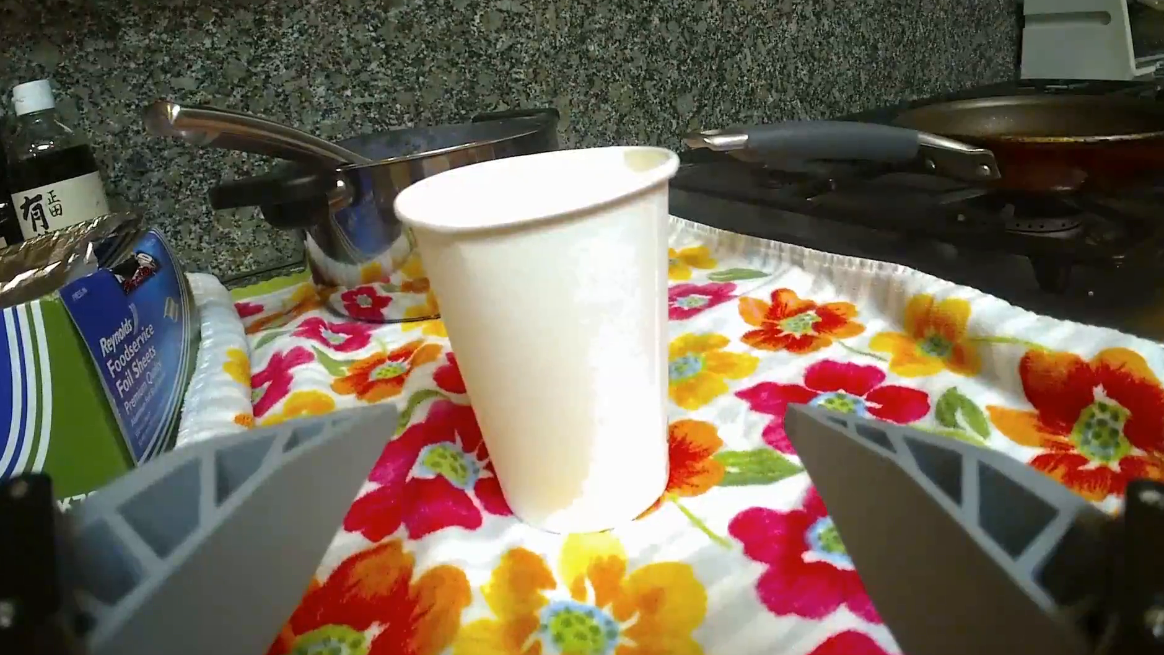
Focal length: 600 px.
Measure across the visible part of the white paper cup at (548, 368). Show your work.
Physical size ≈ 12.5 cm
Opposite edges: (533, 154), (560, 531)
Apparent size = √((560 − 533)² + (531 − 154)²) = 378 px
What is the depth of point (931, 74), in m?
0.964
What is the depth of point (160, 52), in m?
0.486
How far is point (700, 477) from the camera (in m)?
0.200
